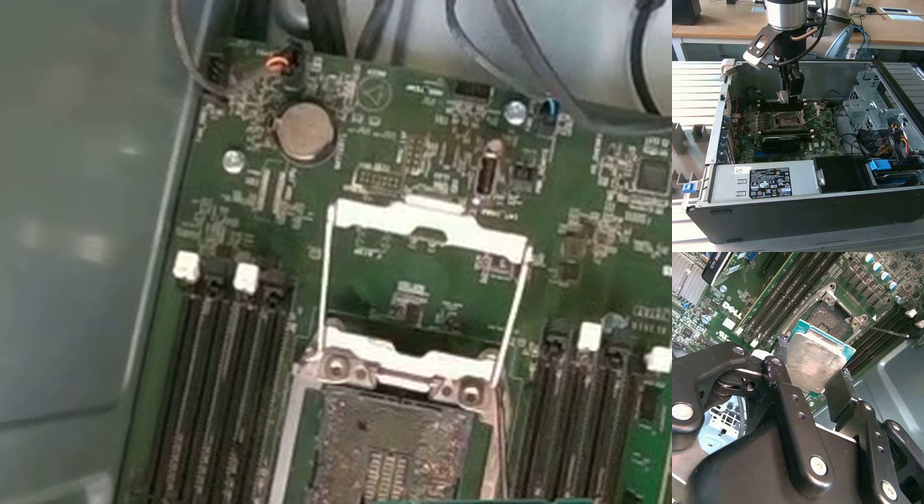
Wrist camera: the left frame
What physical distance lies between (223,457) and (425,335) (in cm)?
8.0

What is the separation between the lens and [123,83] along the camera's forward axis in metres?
0.246

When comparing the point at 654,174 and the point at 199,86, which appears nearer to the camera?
the point at 654,174

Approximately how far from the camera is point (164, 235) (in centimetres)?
29.0

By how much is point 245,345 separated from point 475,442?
0.280 ft

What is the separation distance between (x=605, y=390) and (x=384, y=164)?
11.0 centimetres

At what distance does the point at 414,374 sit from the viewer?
10.60 inches

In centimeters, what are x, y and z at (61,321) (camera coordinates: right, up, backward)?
(-7.5, -2.0, -23.4)

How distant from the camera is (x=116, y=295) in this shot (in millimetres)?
266

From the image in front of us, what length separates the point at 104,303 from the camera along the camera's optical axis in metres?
0.258

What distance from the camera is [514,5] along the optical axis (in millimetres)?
229

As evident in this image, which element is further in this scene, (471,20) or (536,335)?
(471,20)

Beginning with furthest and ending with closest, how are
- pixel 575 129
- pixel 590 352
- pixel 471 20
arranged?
pixel 471 20 → pixel 575 129 → pixel 590 352

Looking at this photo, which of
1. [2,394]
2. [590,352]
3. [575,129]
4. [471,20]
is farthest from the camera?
[471,20]

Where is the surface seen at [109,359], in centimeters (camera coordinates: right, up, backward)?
(-7.2, -3.5, -26.8)

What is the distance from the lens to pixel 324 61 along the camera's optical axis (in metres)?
0.295

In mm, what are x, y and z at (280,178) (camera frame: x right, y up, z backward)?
(-19, 26, -292)

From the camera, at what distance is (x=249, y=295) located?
0.907 ft

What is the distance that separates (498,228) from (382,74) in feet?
0.224

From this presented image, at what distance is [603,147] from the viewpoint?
0.909ft

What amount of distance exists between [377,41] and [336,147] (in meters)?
0.049

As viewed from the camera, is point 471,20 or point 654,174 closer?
point 654,174

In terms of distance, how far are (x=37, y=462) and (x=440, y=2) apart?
0.684 ft
